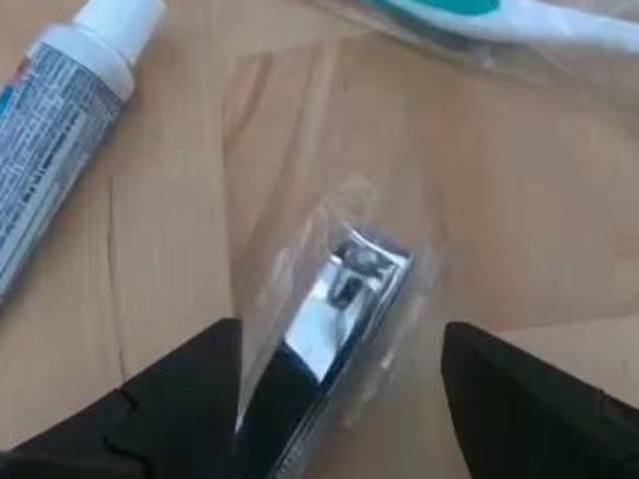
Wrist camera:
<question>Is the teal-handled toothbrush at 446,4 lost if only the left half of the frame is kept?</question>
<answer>yes</answer>
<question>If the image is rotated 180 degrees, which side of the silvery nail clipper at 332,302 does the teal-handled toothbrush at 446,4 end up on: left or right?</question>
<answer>left</answer>
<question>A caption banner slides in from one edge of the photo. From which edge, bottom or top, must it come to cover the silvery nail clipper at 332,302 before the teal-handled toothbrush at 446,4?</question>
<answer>bottom</answer>
